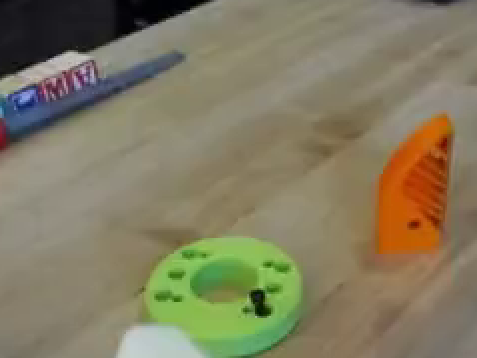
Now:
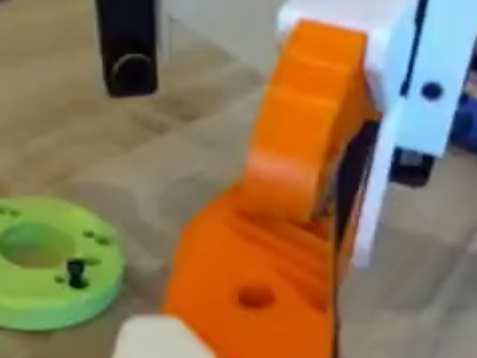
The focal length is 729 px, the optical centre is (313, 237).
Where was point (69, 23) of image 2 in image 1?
[237, 68]
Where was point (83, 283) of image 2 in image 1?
[266, 310]
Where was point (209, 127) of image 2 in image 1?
[373, 139]
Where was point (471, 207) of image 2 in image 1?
out of view
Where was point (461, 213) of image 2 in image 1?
out of view
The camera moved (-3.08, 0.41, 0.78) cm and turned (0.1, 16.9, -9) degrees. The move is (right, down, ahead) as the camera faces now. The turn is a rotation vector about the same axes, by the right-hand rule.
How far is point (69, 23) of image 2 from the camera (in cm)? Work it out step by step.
Same point in image 1: (237, 68)
Lens distortion: small
With the camera's turn undone = (237, 68) rotated by (-0.1, -16.9, 9) degrees = (37, 29)
Shift in x = 37 − 69 = -32 px
Pixels from centre = 37 − 313 = -276 px
Depth = (focal length × move right − pixels from centre × move ahead) ÷ shift = (729 × (-3.08) − (-276) × 0.78) ÷ (-32) = (-2245.32 − (-215.28)) ÷ (-32) = -2030.04 ÷ (-32) = 63.4 cm
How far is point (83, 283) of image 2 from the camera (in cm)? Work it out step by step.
Same point in image 1: (266, 310)
Lens distortion: small
With the camera's turn undone = (266, 310) rotated by (-0.1, -16.9, 9) degrees = (28, 290)
Shift in x = 28 − 83 = -55 px
Pixels from centre = 28 − 313 = -285 px
Depth = (focal length × move right − pixels from centre × move ahead) ÷ shift = (729 × (-3.08) − (-285) × 0.78) ÷ (-55) = (-2245.32 − (-222.3)) ÷ (-55) = -2023.02 ÷ (-55) = 36.8 cm
